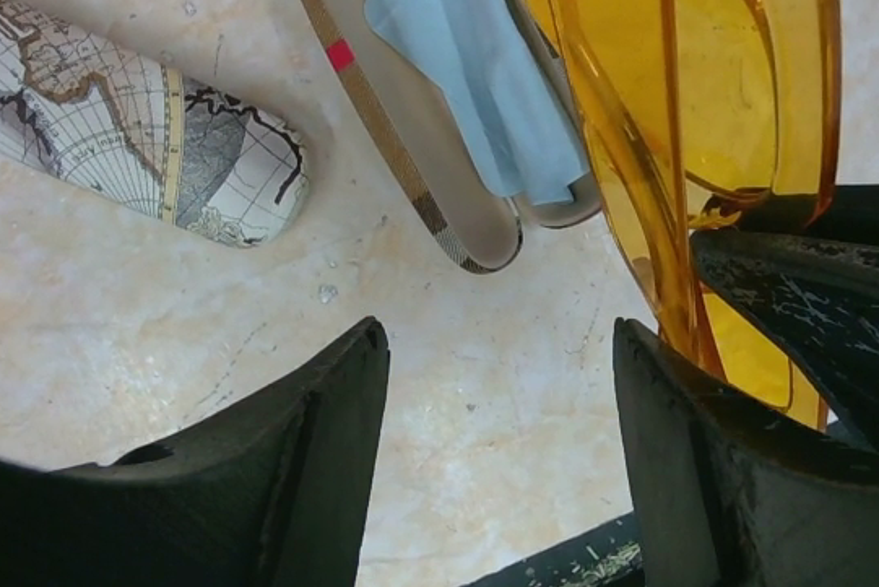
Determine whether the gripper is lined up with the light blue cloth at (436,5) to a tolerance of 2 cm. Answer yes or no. No
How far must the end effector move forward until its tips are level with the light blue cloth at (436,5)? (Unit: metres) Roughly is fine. Something like 0.19 m.
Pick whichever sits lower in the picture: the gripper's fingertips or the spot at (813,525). In the picture, the spot at (813,525) appears lower than the gripper's fingertips.
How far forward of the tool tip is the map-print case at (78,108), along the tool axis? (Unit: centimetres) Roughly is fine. 12 cm forward.
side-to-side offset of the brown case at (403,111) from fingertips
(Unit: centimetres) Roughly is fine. Best guess: 4 cm to the left.
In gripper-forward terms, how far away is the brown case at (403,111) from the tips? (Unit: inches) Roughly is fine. It's 5 in.
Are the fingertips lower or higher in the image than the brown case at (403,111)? In the image, the fingertips appear lower than the brown case at (403,111).
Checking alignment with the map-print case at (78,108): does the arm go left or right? Confirmed: left.
